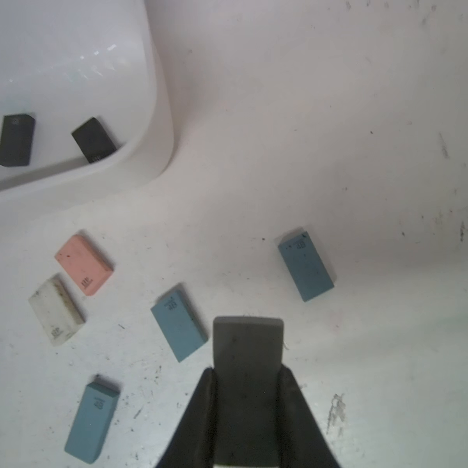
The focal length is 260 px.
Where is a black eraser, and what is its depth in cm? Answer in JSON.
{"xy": [18, 127], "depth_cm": 24.1}
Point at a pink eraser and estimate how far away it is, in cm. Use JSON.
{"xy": [77, 257], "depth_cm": 21.7}
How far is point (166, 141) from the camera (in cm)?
20.1
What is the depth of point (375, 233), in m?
0.20
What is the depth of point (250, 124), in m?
0.23
